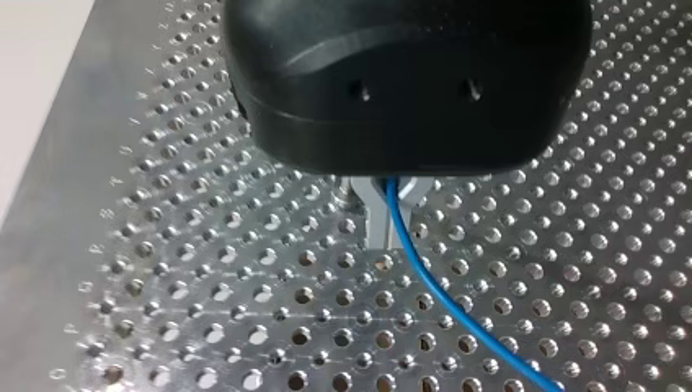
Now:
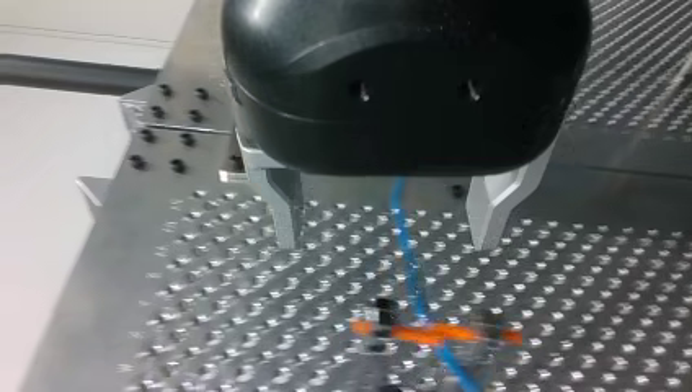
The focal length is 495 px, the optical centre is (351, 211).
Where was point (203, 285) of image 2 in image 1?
[210, 34]
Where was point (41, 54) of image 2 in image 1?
out of view
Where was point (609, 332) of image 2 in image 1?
[593, 80]
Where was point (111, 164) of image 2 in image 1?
out of view
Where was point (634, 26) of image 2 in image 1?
out of view
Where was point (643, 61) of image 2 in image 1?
out of view
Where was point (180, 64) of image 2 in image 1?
out of view
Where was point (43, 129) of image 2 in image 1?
out of view
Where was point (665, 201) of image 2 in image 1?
out of view
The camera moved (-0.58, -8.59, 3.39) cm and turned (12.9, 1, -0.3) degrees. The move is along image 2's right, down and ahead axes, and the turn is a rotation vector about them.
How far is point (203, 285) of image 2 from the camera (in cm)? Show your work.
Match in image 1: (210, 34)
Lens distortion: small
Without the rotation = (210, 34) rotated by (-12.9, -1, 0.3) degrees = (209, 151)
Shift in y = 151 − 285 = -134 px
Pixels from centre = 151 − 211 = -60 px
Depth = (focal length × move down − pixels from centre × move ahead) / shift = (495 × (-8.59) − (-60) × 3.39) / (-134) = (-4252.05 − (-203.4)) / (-134) = -4048.65 / (-134) = 30.2 cm
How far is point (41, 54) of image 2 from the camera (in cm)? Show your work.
Match in image 1: out of view, so can't triangulate
Estimated depth ≈ 49.2 cm
